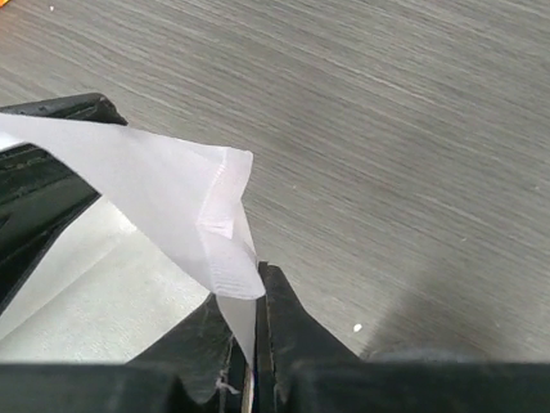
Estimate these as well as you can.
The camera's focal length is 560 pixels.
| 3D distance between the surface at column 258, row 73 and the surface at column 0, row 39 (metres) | 0.204 |
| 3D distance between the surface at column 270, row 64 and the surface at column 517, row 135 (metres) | 0.154 |
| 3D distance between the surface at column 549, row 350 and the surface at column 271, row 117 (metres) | 0.215 |
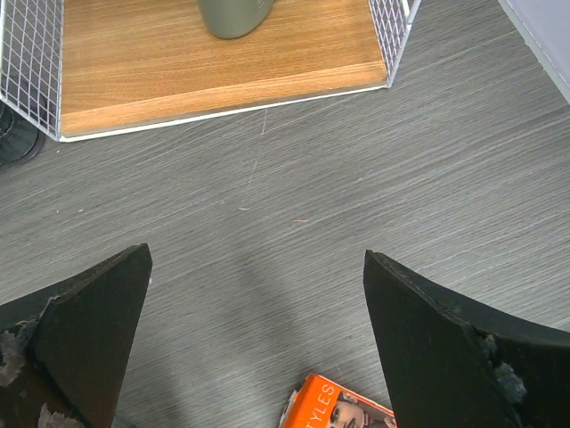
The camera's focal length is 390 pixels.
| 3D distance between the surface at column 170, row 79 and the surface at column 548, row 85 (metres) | 0.324 |
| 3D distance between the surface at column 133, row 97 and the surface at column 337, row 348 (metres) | 0.273 |
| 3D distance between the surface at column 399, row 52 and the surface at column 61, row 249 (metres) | 0.316 |
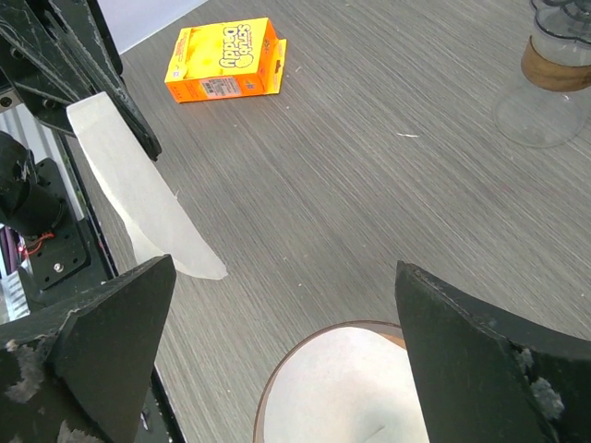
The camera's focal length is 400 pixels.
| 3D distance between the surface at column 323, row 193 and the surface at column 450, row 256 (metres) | 0.151 |
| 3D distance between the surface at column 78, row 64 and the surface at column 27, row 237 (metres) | 0.407 |
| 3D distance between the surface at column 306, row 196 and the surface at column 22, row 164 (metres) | 0.321 |
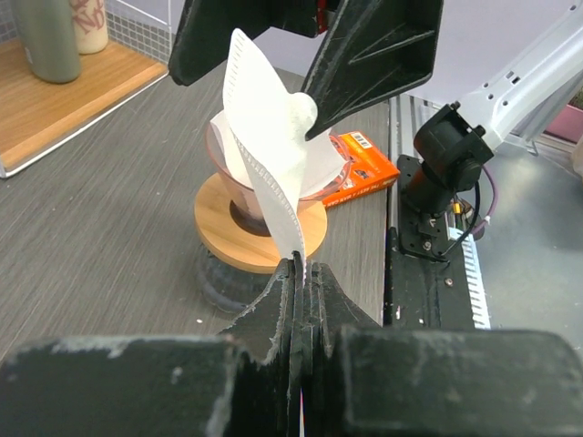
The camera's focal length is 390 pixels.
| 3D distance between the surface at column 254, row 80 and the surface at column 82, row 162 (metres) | 0.426 |
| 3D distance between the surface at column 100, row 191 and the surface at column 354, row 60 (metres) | 0.389 |
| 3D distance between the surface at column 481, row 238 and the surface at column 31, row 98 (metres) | 0.637 |
